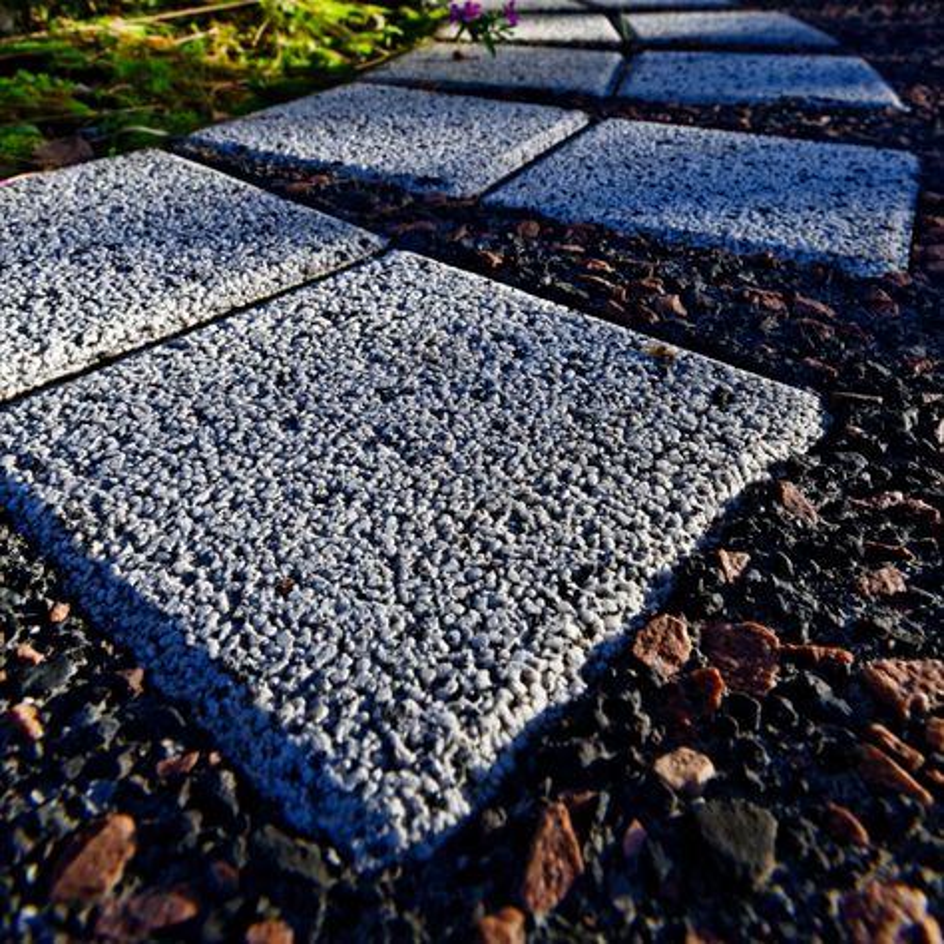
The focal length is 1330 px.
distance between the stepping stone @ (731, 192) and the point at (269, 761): 59 cm
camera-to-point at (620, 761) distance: 63 cm
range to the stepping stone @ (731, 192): 100 cm
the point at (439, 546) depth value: 70 cm
